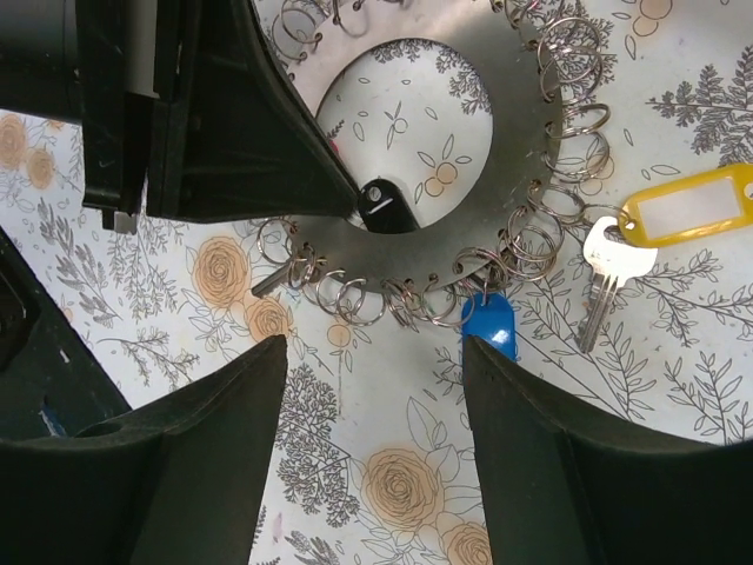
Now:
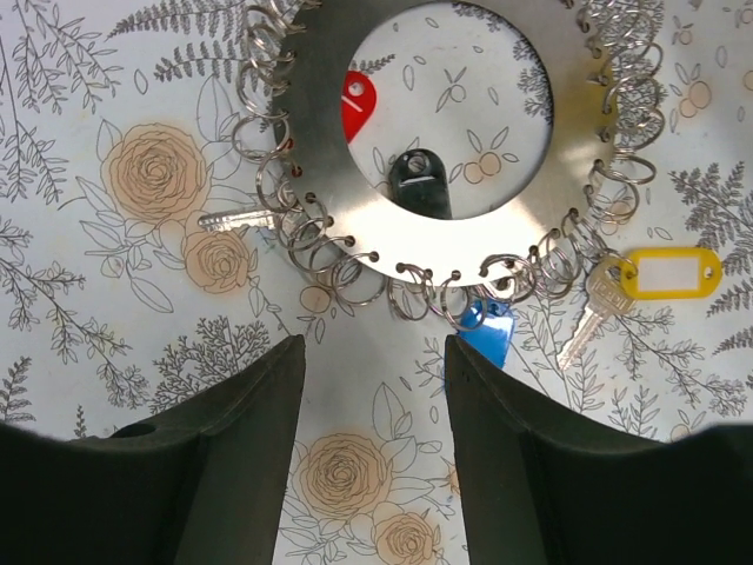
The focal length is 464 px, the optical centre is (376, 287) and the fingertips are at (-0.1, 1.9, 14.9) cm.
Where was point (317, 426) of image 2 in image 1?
[367, 445]
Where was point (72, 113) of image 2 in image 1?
[171, 249]
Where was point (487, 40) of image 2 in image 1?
[412, 70]
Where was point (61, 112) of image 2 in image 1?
[166, 250]
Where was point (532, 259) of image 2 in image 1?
[503, 243]
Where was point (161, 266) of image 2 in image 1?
[236, 336]
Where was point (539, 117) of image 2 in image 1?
[479, 112]
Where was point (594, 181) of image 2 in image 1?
[552, 146]
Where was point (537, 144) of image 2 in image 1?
[484, 137]
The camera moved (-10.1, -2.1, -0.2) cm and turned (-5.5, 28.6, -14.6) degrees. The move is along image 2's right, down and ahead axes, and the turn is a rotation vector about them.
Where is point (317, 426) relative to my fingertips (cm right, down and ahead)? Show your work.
Match in image 1: (367, 445)
Lens distortion: small
With the camera's turn undone = (367, 445) rotated by (5.5, -28.6, 14.6) degrees = (75, 378)
Disparity in x = 75 - 317 = -242 px
Pixels from centre = 75 - 376 = -301 px
Depth = (focal length * move right - pixels from centre * move ahead) / disparity = (464 * (-10.1) - (-301) * (-0.2)) / (-242) = (-4686.4 - 60.2) / (-242) = -4746.6 / (-242) = 19.6 cm
Right of the camera = (x - centre x) * depth / focal length = (317 - 376) * 19.6 / 464 = -2.5 cm
Down from the camera = (y - centre y) * depth / focal length = (426 - 287) * 19.6 / 464 = 5.9 cm
Offset = (right, down, depth) - fingertips = (-2.5, 5.9, 19.6) - (-0.1, 1.9, 14.9) = (-2.4, 4.0, 4.7) cm
If I closed now, would that point be between the fingertips? no
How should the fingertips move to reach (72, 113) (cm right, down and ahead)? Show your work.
Match in image 1: (171, 249)
Lens distortion: small
With the camera's turn undone = (171, 249) rotated by (5.5, -28.6, 14.6) degrees = (-198, 56)
Disparity in x = -198 - 72 = -270 px
Pixels from centre = -198 - 376 = -574 px
Depth = (focal length * move right - pixels from centre * move ahead) / disparity = (464 * (-10.1) - (-574) * (-0.2)) / (-270) = (-4686.4 - 114.8) / (-270) = -4801.2 / (-270) = 17.8 cm
Right of the camera ~ -11.9 cm
Down from the camera ~ -6.8 cm
Offset = (right, down, depth) - fingertips = (-11.9, -6.8, 17.8) - (-0.1, 1.9, 14.9) = (-11.8, -8.7, 2.9) cm
If I closed now, would that point be between the fingertips? no
